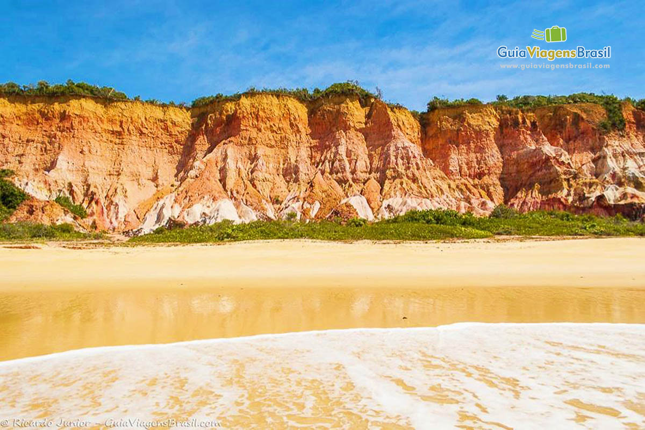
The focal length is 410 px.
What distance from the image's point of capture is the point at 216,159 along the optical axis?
40.7 metres

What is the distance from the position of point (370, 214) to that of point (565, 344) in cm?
3237

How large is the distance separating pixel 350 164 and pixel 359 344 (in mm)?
37614

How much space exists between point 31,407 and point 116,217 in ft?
125

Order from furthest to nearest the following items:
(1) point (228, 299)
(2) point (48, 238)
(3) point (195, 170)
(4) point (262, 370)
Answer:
1. (3) point (195, 170)
2. (2) point (48, 238)
3. (1) point (228, 299)
4. (4) point (262, 370)

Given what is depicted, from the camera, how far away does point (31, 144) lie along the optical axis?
4081cm

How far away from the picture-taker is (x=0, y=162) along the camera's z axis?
39.7 m

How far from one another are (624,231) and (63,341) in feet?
87.7

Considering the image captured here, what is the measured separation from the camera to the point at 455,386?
3.48 meters

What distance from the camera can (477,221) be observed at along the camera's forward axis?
81.3ft

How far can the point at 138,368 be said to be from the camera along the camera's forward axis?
4109mm

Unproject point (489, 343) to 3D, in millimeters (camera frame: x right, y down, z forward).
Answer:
(1984, 1530, 4820)

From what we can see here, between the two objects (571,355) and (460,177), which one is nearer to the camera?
(571,355)

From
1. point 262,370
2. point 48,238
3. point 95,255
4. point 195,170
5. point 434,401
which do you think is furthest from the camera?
point 195,170

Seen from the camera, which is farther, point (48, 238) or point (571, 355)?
point (48, 238)

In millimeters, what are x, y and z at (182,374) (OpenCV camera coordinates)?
(-1351, 1537, 3912)

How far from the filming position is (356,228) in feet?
76.8

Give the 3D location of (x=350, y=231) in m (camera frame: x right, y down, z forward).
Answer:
(1.52, 0.90, 22.28)

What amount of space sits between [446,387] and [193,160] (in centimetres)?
4261

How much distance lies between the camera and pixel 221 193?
121 feet

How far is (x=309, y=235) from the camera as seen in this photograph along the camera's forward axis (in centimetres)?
2198

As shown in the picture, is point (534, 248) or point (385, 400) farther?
point (534, 248)

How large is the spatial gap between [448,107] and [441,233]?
2911 cm
